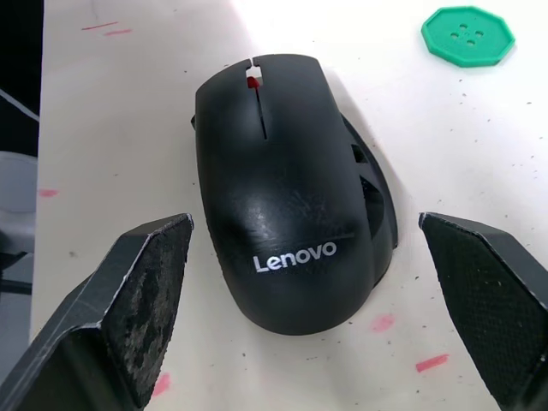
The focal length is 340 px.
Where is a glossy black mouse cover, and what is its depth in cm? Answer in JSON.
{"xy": [300, 207], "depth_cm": 10.9}
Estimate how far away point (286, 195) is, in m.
0.112
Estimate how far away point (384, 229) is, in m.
0.122
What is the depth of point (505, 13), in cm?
19.8
